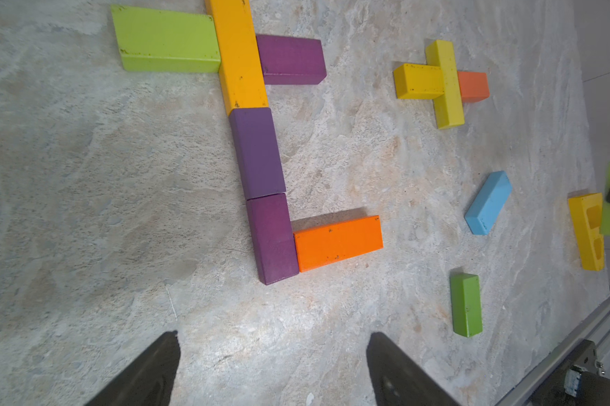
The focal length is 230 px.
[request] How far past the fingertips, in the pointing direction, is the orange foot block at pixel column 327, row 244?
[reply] ~89 mm
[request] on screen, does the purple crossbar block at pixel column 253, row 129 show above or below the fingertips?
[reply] above
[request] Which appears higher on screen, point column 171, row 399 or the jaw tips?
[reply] the jaw tips
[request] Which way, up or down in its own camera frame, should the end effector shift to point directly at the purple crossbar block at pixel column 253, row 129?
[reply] up
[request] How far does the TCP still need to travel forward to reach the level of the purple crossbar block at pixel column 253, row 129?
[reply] ~107 mm
